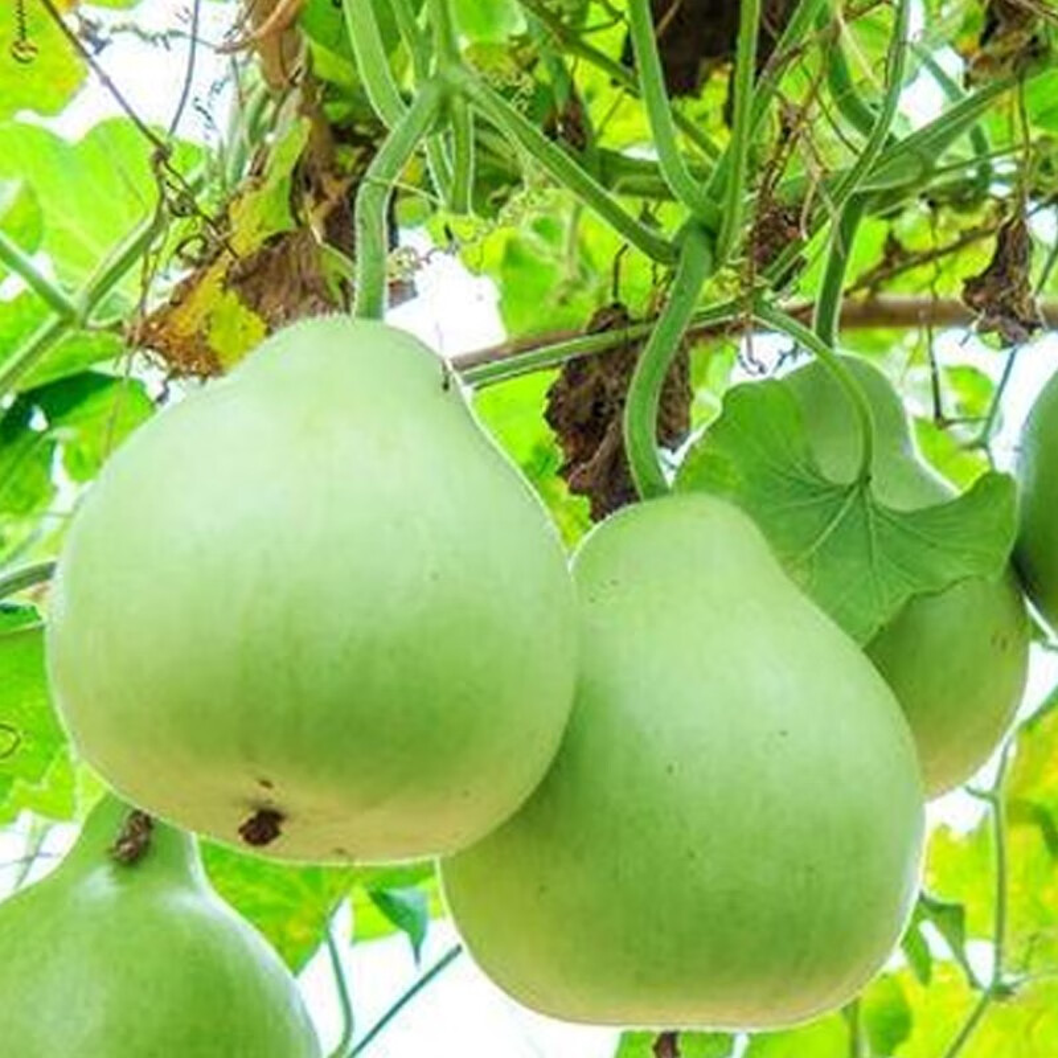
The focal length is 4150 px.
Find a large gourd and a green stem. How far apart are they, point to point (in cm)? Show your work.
Large gourd: pixel (318, 607), depth ~ 130.8 cm
Green stem: pixel (582, 348), depth ~ 164.0 cm
Offset in the image plane ~ 13.0 cm
Depth offset = 164.0 - 130.8 = 33.2 cm
Total distance = sqrt(offset in the image plane**2 + depth offset**2) = sqrt(13.0**2 + 33.2**2) = 35.7 cm
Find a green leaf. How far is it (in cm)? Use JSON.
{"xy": [843, 516], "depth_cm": 158.0}
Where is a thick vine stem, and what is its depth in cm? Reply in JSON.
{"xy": [661, 361], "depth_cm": 152.4}
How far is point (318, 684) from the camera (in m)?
1.308
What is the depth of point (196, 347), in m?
1.740
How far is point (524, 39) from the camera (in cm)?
190.9
